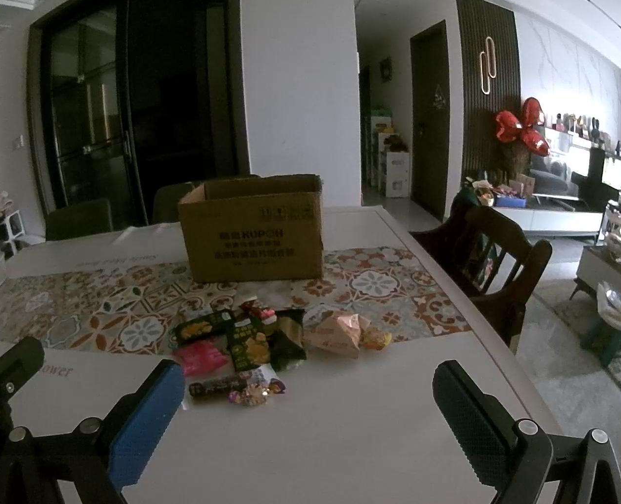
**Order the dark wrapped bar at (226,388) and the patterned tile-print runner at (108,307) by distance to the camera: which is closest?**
dark wrapped bar

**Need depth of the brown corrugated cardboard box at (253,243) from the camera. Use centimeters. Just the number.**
47.1

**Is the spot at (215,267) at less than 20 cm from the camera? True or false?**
False

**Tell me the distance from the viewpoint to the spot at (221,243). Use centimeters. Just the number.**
47.1

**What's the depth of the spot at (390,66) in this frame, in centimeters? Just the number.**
351.6

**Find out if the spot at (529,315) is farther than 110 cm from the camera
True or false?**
True

